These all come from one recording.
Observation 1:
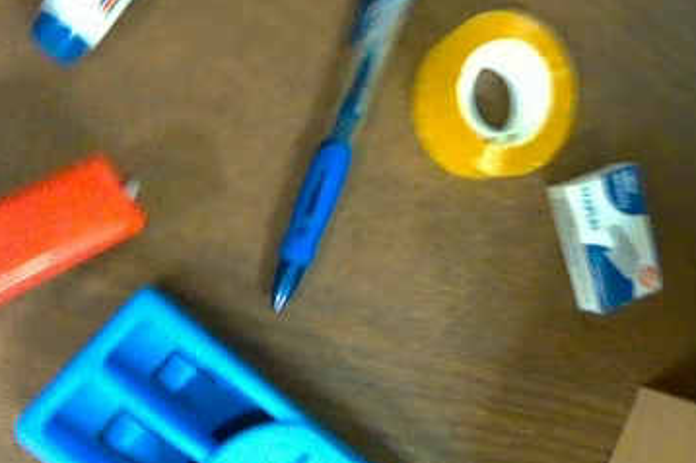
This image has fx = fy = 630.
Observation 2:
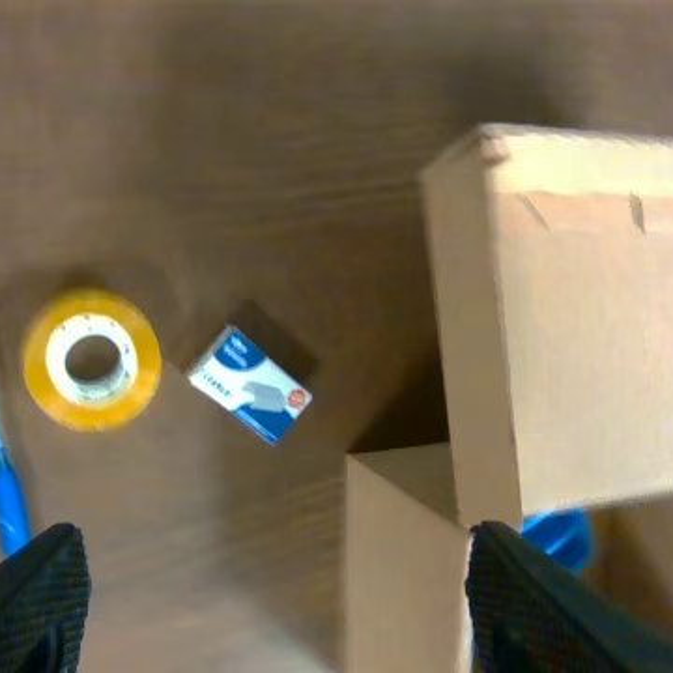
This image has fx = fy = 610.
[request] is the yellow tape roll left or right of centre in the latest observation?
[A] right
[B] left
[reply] B
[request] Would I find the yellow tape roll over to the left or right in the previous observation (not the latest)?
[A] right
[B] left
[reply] A
